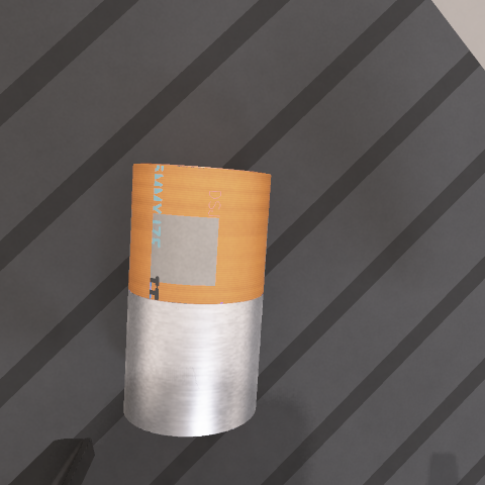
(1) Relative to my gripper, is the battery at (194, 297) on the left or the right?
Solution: Left
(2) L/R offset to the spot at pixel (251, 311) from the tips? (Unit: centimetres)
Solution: 1.1 centimetres to the left
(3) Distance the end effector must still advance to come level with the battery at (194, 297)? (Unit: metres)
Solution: 0.011 metres
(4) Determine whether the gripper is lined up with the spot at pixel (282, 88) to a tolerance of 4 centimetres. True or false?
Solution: False
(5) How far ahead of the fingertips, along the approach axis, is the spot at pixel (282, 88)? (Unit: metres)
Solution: 0.063 metres
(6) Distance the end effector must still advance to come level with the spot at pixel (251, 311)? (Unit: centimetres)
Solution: 1.7 centimetres
